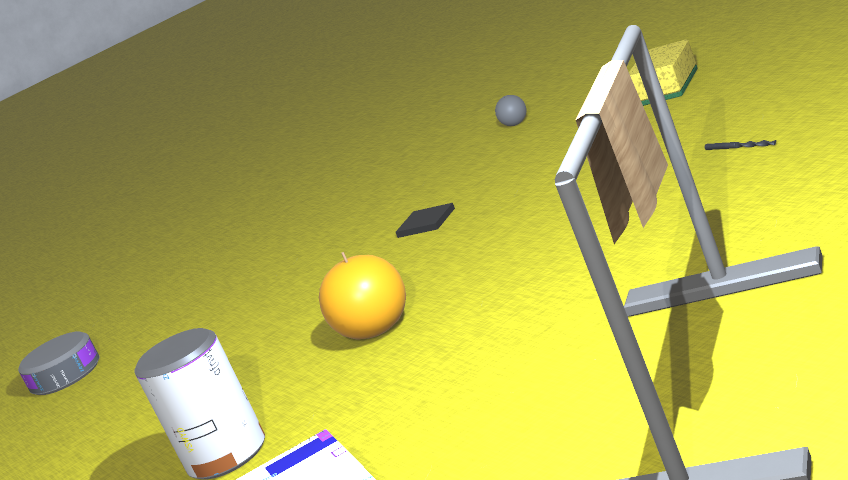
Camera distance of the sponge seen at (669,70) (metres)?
Approximately 1.6 m.
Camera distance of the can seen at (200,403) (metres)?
Approximately 1.1 m.
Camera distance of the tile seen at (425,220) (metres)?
Approximately 1.5 m.
